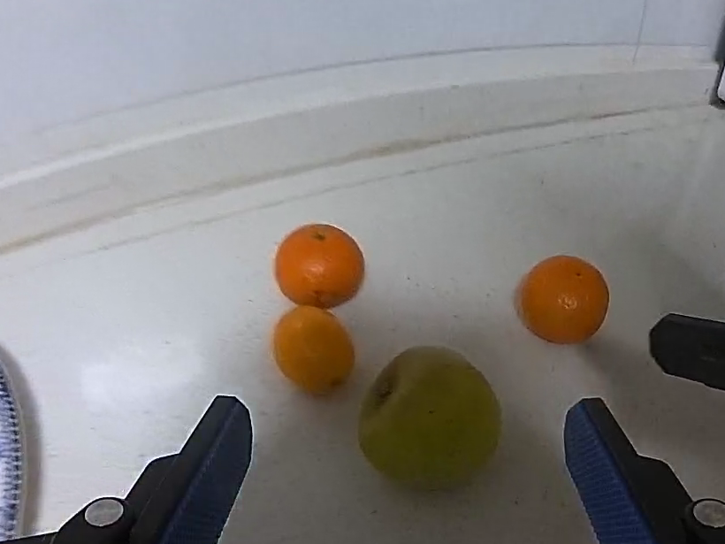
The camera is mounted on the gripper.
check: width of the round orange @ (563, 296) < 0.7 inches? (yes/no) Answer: No
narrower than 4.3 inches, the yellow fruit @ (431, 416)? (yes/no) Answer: Yes
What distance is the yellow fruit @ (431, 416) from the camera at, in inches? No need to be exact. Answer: About 6 inches
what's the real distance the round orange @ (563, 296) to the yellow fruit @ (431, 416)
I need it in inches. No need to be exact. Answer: About 4 inches
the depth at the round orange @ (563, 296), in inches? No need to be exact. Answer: About 9 inches
